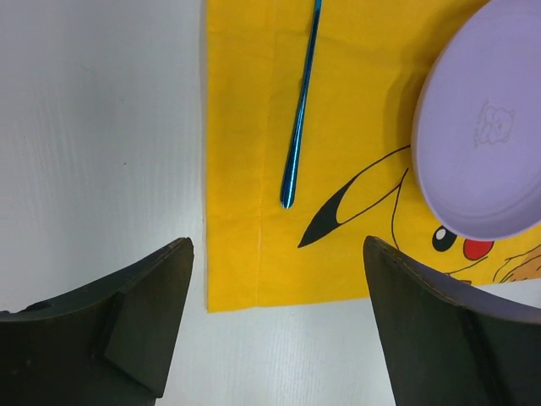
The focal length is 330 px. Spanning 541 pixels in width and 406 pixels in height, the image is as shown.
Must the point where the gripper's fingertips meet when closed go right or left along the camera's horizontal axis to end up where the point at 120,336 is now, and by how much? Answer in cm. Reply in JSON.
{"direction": "left", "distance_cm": 4.0}

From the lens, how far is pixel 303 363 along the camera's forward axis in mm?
316

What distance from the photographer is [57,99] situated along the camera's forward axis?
0.193 meters

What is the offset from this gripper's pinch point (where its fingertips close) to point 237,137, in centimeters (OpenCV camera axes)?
(-2.6, -6.5, 7.8)

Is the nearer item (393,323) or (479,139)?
(393,323)

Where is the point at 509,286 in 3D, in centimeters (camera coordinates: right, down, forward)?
(25.8, 9.1, 36.0)

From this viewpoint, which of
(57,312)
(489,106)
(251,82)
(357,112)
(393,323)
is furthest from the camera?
(489,106)

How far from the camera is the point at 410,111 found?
25.6 cm

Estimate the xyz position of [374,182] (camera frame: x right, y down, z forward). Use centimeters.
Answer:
(8.2, -1.7, 26.9)

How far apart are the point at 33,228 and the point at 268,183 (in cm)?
15.9

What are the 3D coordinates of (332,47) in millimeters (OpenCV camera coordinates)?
(40, -106, 224)

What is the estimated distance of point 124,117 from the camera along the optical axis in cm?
20.6

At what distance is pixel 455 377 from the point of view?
72mm

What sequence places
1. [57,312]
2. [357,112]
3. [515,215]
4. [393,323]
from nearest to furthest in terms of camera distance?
[57,312] → [393,323] → [357,112] → [515,215]

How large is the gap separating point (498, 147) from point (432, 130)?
7.8cm

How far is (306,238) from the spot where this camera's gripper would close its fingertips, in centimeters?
12.2

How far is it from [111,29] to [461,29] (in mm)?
223

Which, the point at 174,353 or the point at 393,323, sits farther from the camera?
the point at 174,353

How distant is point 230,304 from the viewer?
27.1 centimetres

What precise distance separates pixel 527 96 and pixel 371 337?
260 mm

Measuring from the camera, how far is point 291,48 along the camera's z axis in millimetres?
217

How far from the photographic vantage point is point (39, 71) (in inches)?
7.34

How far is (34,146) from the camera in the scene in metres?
0.198

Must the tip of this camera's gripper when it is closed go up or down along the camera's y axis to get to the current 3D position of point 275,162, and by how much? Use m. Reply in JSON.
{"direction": "up", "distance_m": 0.049}

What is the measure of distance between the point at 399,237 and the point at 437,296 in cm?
22.6

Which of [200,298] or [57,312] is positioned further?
[200,298]

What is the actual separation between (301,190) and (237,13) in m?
0.127
